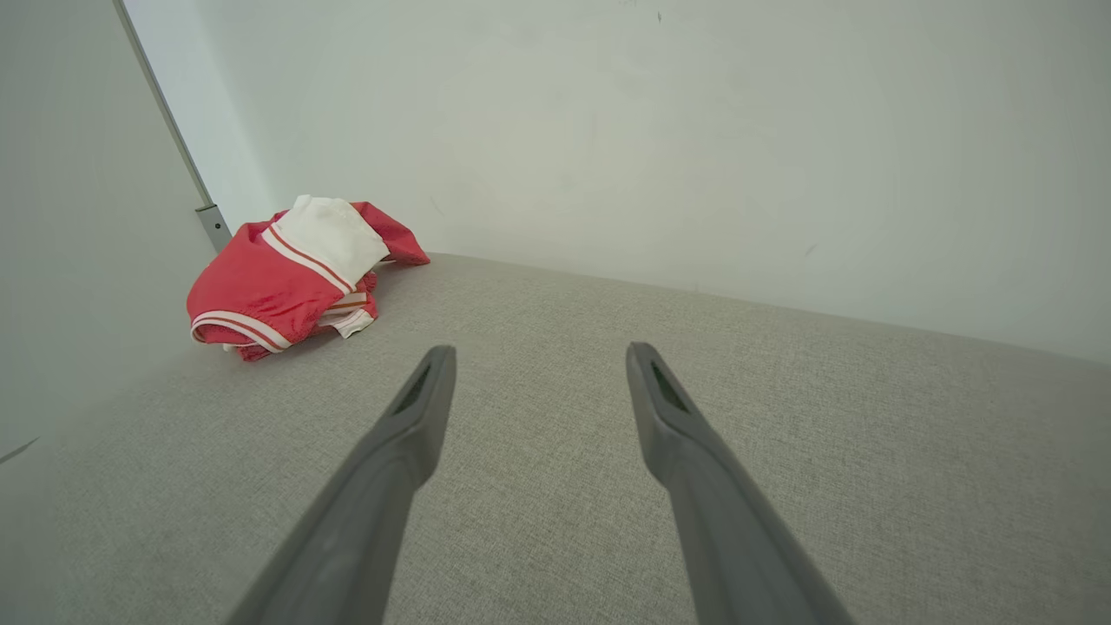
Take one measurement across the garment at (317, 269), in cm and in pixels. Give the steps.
Real span ≈ 25.9 cm
Edge pixels: (191, 332), (406, 226)
Span in the image = √((406 - 191)² + (332 - 226)²) = 240 px
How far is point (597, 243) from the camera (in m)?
0.621
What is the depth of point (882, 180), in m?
0.418
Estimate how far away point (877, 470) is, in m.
0.213
